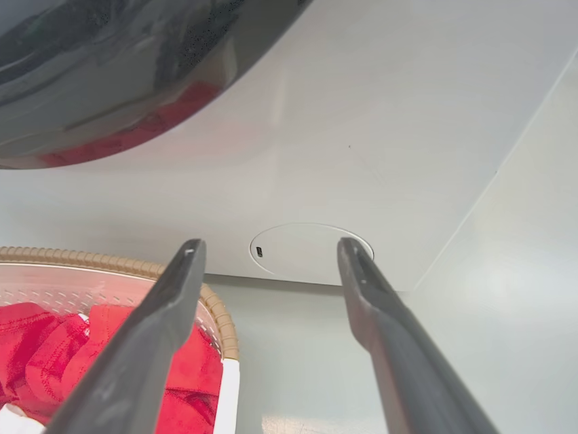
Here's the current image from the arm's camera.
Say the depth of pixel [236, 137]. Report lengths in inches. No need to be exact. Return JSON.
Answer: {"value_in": 8}
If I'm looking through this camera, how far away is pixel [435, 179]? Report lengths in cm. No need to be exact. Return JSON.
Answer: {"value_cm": 22}
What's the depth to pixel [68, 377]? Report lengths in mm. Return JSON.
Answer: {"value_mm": 231}
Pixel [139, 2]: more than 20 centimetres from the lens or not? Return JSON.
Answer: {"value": false}
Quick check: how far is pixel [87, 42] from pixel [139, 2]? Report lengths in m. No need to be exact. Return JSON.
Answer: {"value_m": 0.03}
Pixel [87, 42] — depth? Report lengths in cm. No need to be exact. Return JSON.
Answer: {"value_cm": 14}
